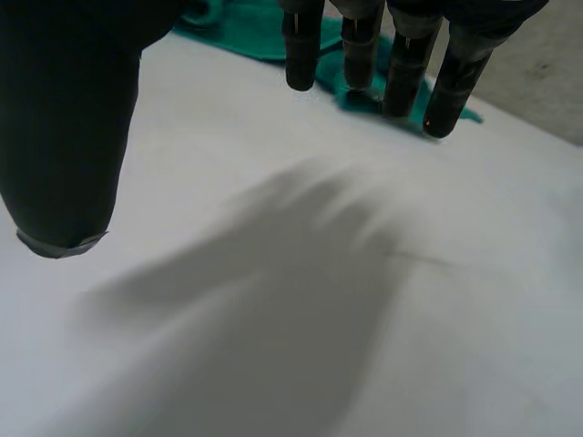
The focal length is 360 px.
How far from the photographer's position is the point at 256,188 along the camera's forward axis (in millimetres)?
207

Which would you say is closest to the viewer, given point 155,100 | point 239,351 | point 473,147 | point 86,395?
point 86,395

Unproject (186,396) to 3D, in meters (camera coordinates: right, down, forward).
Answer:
(-0.033, 0.058, 0.114)

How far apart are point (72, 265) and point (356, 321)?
117 millimetres

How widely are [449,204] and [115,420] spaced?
0.238 metres

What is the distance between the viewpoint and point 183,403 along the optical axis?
11.3 cm

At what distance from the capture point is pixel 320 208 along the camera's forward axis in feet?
0.688

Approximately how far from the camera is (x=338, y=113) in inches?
13.10

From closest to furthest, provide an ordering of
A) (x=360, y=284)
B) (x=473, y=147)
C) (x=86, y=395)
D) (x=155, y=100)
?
1. (x=86, y=395)
2. (x=360, y=284)
3. (x=155, y=100)
4. (x=473, y=147)

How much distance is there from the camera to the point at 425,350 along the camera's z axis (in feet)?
0.502

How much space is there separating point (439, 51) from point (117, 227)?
0.624 meters

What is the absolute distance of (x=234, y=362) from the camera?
0.127 meters

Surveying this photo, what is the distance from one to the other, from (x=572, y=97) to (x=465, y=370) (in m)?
0.561

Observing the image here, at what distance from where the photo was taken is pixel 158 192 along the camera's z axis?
18.2 centimetres

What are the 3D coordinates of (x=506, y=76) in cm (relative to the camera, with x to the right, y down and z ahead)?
(34.6, -22.1, 56.3)

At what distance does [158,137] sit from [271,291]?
0.125 metres

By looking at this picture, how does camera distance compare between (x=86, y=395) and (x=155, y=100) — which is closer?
(x=86, y=395)

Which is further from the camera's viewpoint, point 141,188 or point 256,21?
point 256,21

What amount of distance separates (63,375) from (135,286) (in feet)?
0.125

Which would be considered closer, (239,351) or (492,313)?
(239,351)

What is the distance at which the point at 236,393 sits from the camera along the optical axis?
11.9 centimetres

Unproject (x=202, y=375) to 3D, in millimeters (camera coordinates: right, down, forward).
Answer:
(-29, 54, 120)

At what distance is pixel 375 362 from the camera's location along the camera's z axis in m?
0.142
